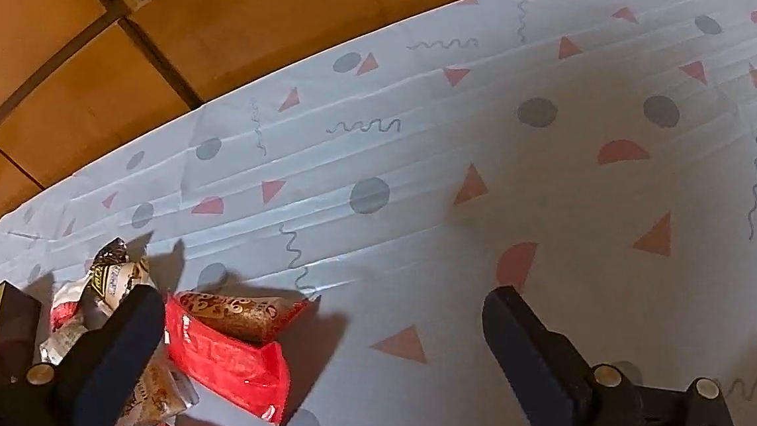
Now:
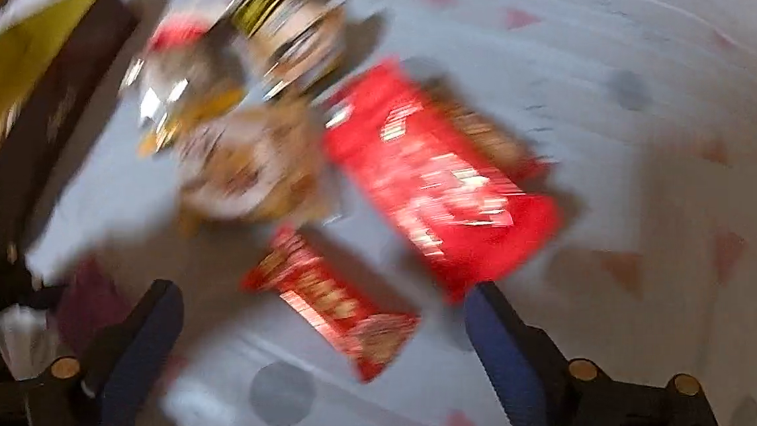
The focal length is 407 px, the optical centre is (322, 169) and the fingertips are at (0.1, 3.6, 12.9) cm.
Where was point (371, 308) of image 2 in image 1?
out of view
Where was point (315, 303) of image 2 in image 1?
out of view
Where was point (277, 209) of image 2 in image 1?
[152, 415]
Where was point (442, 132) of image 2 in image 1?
[208, 327]
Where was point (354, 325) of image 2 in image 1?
out of view
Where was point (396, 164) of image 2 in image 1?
[199, 359]
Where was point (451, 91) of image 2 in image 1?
[234, 283]
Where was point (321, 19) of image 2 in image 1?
[136, 272]
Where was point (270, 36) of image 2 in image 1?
[111, 295]
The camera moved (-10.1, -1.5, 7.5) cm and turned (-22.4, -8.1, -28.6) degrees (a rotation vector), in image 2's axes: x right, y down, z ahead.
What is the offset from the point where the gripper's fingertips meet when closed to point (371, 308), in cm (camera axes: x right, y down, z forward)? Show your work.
Same point in image 1: out of view, so can't triangulate
Estimated depth ≈ 16.8 cm
Right of the camera ≈ 2.1 cm
Down from the camera ≈ 6.0 cm
Offset = (right, down, depth) − fingertips = (2.1, 6.0, 16.8) − (0.1, 3.6, 12.9) = (2.0, 2.4, 3.9) cm
Would the fingertips close on that exact spot? no
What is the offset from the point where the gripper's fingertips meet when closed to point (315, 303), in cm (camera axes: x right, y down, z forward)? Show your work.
Same point in image 1: out of view, so can't triangulate
Estimated depth ≈ 17.0 cm
Right of the camera ≈ -0.3 cm
Down from the camera ≈ 5.8 cm
Offset = (right, down, depth) − fingertips = (-0.3, 5.8, 17.0) − (0.1, 3.6, 12.9) = (-0.4, 2.2, 4.1) cm
Would the fingertips close on that exact spot? no
